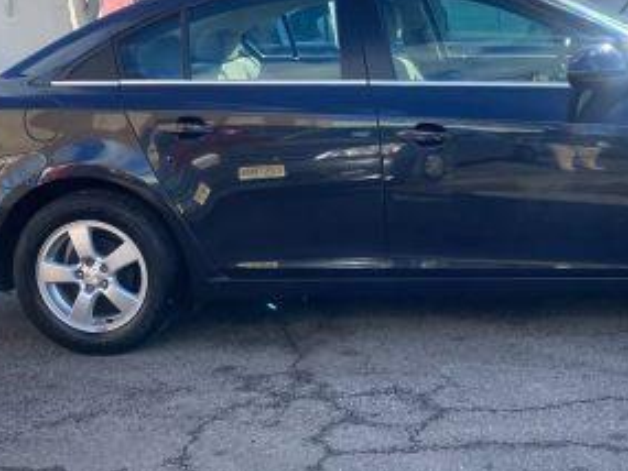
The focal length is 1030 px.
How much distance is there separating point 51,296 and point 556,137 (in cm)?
223

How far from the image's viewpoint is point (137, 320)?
4511 millimetres

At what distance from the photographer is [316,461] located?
3458 mm

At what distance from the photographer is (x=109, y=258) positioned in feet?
14.8

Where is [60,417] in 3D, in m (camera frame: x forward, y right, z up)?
(4.02, -0.92, -0.67)

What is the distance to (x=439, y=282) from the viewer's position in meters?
4.26

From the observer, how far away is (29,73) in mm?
4579

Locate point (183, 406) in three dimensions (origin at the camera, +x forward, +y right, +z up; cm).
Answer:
(400, -48, -64)

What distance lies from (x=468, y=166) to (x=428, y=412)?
1.01 meters

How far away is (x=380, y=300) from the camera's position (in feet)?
16.1

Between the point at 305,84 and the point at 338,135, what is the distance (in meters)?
0.27

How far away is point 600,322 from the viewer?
4.38 meters

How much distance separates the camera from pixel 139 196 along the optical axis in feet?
14.6

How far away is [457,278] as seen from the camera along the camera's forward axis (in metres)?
4.23

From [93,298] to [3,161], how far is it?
0.69 m

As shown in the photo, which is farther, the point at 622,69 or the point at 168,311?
the point at 168,311

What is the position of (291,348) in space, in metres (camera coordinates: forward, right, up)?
(4.47, -0.09, -0.48)

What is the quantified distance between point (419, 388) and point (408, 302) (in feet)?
3.16

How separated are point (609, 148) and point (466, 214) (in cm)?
63
